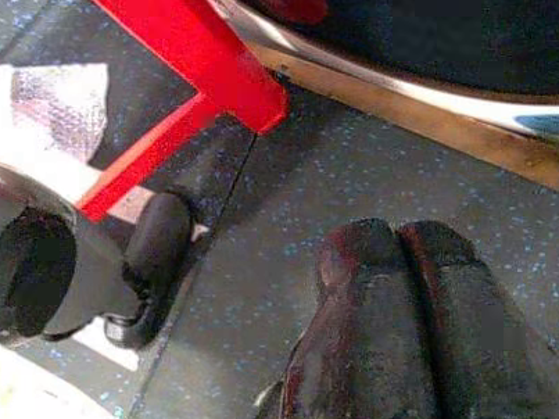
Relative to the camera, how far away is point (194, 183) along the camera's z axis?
2.227 feet

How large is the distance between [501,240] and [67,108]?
0.55 meters

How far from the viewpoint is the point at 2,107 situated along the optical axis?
722 millimetres

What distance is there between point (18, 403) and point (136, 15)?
1.807ft

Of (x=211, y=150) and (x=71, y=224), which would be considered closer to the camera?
(x=71, y=224)

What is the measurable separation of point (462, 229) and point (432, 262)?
1.894 ft

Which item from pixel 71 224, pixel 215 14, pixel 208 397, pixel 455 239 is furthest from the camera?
pixel 208 397

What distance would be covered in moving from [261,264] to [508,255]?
0.920ft

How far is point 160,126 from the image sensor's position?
1.796ft

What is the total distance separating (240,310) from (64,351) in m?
0.22

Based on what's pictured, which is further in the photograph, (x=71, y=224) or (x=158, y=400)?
(x=158, y=400)

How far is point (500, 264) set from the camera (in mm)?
612

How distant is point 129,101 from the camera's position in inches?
27.46

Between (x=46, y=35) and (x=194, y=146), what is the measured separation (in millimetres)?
245

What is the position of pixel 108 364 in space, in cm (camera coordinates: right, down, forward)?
(-20.3, 18.5, 67.5)

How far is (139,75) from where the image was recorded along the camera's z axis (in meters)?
0.70

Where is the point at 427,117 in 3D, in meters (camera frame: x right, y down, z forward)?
(0.186, -0.115, 0.689)

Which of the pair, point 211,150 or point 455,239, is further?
point 211,150

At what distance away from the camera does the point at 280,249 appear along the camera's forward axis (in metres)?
0.65

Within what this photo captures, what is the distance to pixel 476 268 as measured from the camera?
2.93 inches

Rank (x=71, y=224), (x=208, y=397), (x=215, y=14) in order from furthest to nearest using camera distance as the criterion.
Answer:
(x=208, y=397), (x=215, y=14), (x=71, y=224)

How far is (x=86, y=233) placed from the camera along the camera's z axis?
1.344 ft

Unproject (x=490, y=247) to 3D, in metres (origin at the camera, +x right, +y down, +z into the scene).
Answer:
(0.237, 0.043, 0.615)
